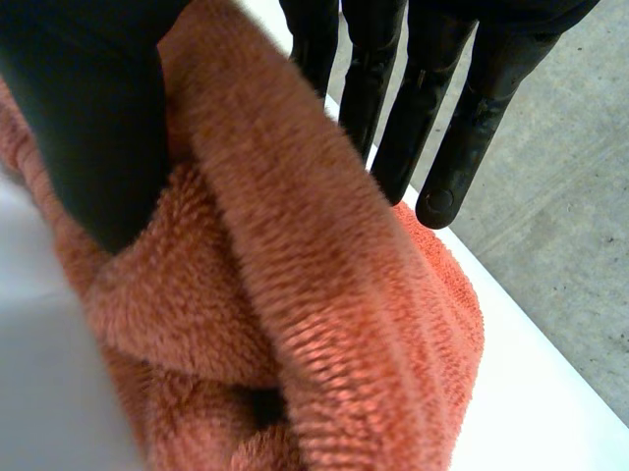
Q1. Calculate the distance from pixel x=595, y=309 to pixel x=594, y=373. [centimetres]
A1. 8.7

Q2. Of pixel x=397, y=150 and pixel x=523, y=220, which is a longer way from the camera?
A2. pixel x=523, y=220

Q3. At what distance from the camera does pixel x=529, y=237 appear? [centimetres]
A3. 59.1

